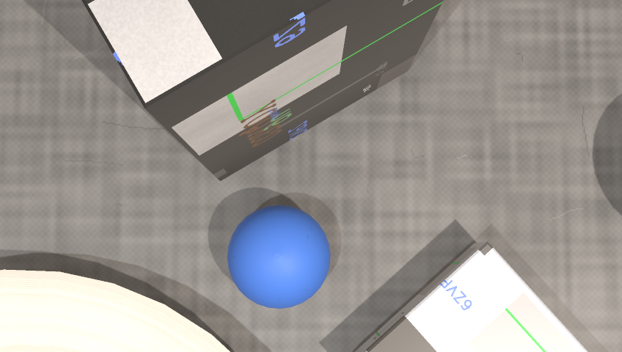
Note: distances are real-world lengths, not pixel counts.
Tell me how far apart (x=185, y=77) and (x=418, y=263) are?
19.1 cm

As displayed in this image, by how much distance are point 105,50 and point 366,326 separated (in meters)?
0.16

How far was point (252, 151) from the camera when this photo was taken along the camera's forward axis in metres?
0.34

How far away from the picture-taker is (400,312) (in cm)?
35.8

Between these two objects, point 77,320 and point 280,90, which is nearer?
point 280,90

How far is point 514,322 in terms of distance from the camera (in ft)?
1.10

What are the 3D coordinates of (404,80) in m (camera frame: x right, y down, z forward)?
(0.039, -0.040, 0.375)

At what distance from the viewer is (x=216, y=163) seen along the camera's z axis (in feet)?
1.06

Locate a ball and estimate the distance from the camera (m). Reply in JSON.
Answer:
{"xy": [279, 257], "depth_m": 0.328}

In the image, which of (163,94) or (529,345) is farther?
(529,345)

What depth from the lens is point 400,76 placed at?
0.38 metres

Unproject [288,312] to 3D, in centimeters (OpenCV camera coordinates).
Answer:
(-0.9, 5.6, 36.5)

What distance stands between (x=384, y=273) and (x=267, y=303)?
0.06 meters

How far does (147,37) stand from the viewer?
0.20 metres

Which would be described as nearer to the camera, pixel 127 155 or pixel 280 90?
pixel 280 90

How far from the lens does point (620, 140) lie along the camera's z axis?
14.66 inches

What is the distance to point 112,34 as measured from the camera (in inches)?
7.91

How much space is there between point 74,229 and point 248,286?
0.08 metres
